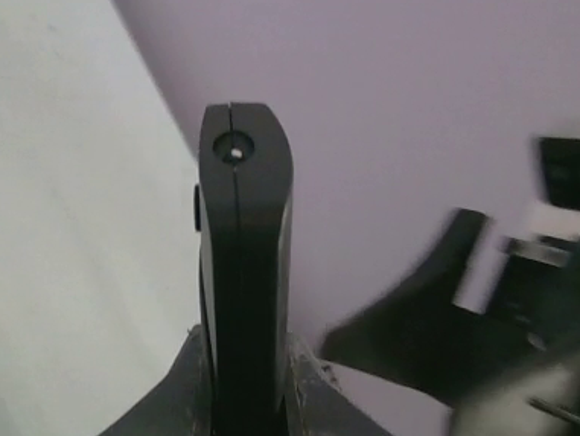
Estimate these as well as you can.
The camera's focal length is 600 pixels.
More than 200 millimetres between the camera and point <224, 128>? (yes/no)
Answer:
No.
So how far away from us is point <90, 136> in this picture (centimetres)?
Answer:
57.0 centimetres.
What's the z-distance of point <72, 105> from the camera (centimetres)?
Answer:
56.6 centimetres.
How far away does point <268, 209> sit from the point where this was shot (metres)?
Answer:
0.081 metres.
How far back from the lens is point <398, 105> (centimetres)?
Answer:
75.6 centimetres.
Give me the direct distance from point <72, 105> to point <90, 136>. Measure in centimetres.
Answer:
3.3 centimetres.
